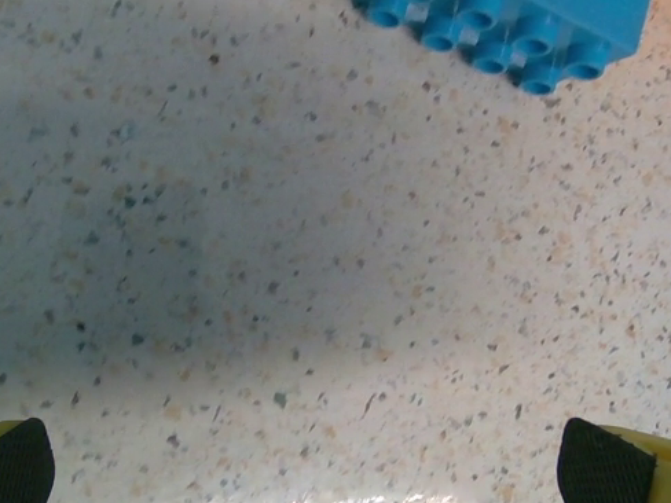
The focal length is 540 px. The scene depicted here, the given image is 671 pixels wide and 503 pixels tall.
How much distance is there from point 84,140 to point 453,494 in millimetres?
136

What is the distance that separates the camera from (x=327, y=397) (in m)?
0.140

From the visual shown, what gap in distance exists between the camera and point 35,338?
0.115 metres

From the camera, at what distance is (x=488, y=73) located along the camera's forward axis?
0.154m

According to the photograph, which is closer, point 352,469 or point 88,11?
point 88,11

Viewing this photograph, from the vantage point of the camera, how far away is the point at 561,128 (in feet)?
0.536

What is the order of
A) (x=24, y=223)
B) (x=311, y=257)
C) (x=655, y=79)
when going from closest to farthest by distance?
1. (x=24, y=223)
2. (x=311, y=257)
3. (x=655, y=79)

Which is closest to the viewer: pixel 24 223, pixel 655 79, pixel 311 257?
pixel 24 223

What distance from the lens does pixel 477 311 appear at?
0.155 metres

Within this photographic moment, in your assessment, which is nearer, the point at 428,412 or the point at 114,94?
the point at 114,94

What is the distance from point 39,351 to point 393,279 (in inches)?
3.50

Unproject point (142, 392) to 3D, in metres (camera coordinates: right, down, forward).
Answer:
(-0.046, 0.033, 0.124)

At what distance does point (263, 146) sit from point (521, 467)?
0.120 m

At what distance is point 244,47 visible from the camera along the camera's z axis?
0.130 meters

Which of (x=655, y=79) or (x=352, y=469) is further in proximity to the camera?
(x=655, y=79)

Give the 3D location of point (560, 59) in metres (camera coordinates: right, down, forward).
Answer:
(0.057, -0.049, 0.140)

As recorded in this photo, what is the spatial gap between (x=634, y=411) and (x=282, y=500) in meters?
0.117

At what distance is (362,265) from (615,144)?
0.092 metres

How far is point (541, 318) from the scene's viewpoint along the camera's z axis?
0.534ft

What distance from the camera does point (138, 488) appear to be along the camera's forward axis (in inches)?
4.88

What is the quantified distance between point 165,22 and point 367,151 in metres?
0.059

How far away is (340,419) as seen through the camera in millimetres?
142

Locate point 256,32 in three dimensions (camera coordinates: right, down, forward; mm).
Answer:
(-20, -54, 131)
